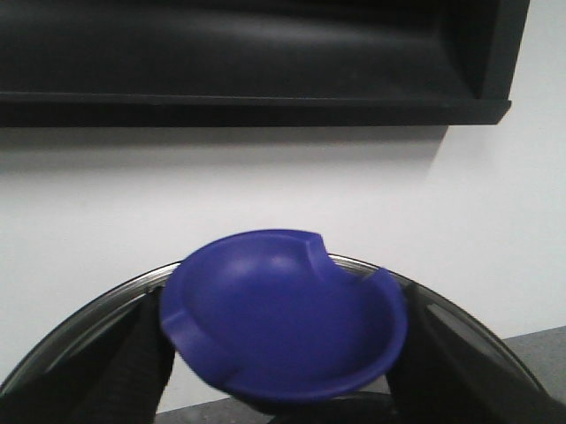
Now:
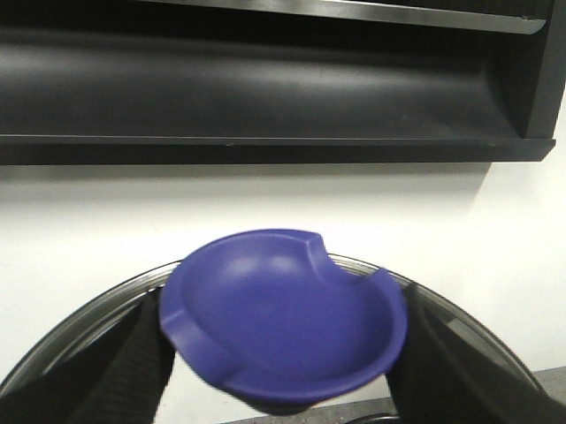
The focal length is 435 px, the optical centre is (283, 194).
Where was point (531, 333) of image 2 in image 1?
[489, 302]
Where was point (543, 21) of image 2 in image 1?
out of view
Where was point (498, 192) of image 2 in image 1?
[454, 158]
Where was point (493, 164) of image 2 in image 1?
[449, 128]
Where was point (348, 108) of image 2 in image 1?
[294, 64]
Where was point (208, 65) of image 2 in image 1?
[130, 12]
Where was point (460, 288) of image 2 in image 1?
[417, 259]
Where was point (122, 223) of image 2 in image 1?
[41, 197]
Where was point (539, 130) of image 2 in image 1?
[494, 90]
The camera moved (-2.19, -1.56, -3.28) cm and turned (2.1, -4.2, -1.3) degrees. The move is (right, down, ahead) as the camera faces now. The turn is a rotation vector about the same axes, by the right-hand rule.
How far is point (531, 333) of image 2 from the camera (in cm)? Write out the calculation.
Match in image 1: (489, 302)
Lens distortion: small
Without the rotation = (489, 302) rotated by (-2.1, 4.2, 1.3) degrees = (529, 329)
Parallax in y = 329 − 333 = -4 px, too small to triangulate
Depth ≈ 56.8 cm
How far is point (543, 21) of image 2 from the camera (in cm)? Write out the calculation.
Match in image 1: out of view, so can't triangulate
Depth ≈ 39.0 cm
